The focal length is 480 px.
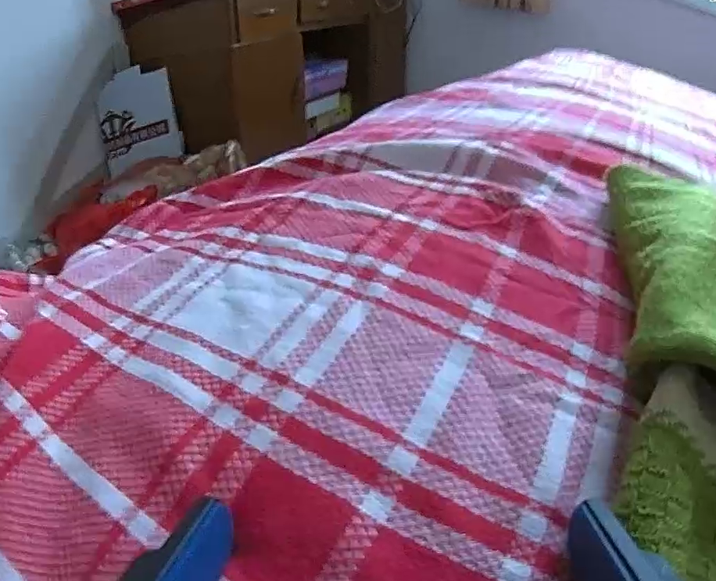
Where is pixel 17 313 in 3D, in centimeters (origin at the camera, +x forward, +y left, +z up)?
(18.7, 16.2, -0.3)

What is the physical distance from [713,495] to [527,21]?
6.935ft

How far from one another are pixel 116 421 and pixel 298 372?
5.9cm

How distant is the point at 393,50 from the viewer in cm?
192.9

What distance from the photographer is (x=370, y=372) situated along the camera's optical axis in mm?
139

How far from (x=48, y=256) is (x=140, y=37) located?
781mm

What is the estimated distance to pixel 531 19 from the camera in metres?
1.701

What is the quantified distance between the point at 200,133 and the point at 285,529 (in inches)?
61.58

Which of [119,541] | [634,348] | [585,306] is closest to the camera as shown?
[119,541]

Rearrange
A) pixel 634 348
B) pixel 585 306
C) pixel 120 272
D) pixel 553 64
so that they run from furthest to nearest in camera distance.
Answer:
pixel 553 64 > pixel 120 272 > pixel 585 306 > pixel 634 348

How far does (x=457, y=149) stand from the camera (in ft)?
0.869

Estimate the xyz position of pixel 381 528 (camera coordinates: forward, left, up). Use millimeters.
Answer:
(101, -5, -55)

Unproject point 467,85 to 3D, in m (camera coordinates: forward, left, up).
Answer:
(0.519, -0.122, 0.246)

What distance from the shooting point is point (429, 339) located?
149mm

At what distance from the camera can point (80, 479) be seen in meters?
0.112

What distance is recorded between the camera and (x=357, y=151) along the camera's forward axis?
275mm

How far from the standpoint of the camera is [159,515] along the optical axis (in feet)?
0.343

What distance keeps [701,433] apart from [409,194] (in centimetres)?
16.8

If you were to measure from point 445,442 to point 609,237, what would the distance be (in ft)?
0.477

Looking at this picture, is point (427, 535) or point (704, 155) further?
point (704, 155)

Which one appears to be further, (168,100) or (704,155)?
(168,100)

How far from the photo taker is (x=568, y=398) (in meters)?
0.128

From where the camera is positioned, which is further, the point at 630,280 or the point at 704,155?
the point at 704,155
